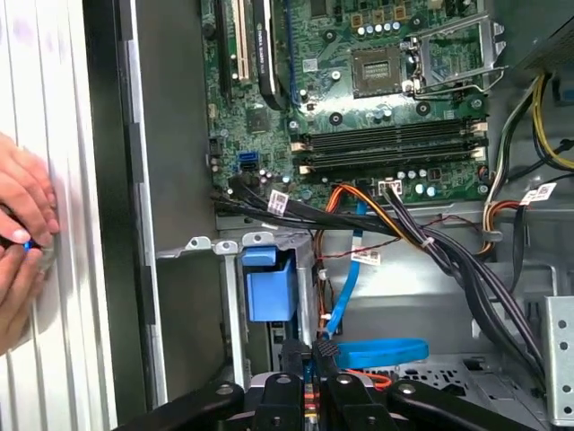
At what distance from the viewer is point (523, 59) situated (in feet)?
0.814

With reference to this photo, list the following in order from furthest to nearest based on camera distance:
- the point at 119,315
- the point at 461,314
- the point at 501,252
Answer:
the point at 461,314
the point at 501,252
the point at 119,315

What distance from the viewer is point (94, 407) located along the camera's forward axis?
0.391 m

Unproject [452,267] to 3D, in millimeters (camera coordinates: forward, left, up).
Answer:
(247, -117, -33)

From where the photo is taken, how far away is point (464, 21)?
28.5cm

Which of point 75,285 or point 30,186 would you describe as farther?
point 75,285

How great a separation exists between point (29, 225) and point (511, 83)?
1.529 ft

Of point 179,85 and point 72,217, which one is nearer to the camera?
point 179,85

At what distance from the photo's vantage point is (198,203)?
0.293 metres

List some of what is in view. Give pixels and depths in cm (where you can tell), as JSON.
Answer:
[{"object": "blue wire", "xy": [382, 351]}, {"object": "disk", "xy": [269, 290], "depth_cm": 18.9}]

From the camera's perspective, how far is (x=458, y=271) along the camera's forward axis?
244 mm

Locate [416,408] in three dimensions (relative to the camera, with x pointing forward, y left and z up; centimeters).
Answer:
(10.2, -3.8, -5.4)

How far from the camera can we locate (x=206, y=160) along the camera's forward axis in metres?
0.321

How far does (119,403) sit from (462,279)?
222mm

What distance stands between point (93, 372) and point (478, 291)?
0.393 metres

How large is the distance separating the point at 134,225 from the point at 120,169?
30mm

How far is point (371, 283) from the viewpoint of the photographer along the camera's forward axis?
335 mm

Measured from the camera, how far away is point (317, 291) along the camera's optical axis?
267 mm
